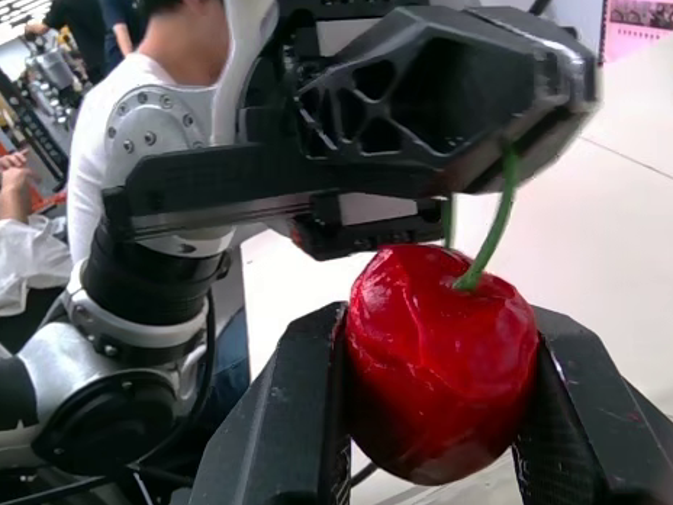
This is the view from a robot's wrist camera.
Input: Measure how far the spot at x=566, y=38 and the spot at x=263, y=34 are from each other. Give it in cm. Roughly is fine.
Output: Close to 10 cm.
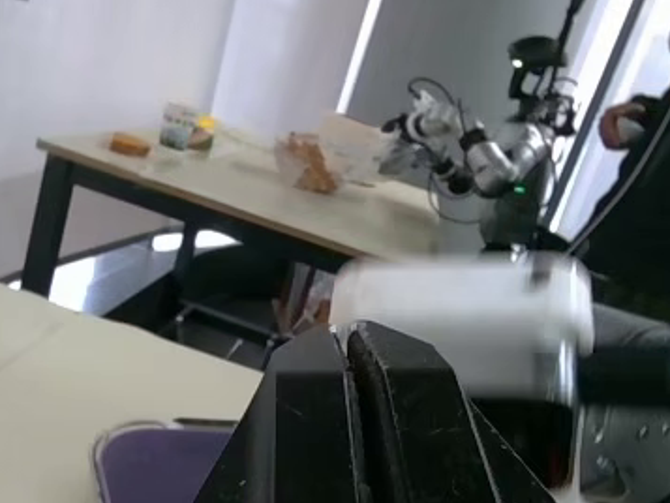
Input: Measure how far the spot at x=432, y=306 and the spot at x=274, y=393 are from each other. Give it in cm. Roughly is fine.
Output: Close to 5 cm.
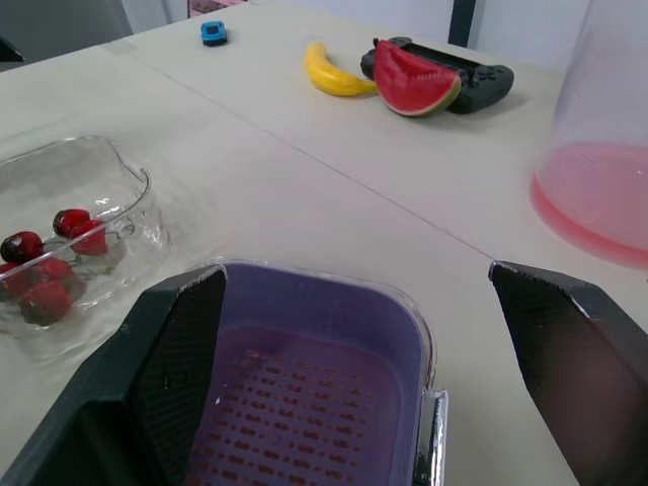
Input: Measure how far the spot at x=608, y=325 and the spot at x=291, y=388 are from each other. Give it in cm. Roughly is fine.
Output: Close to 20 cm.
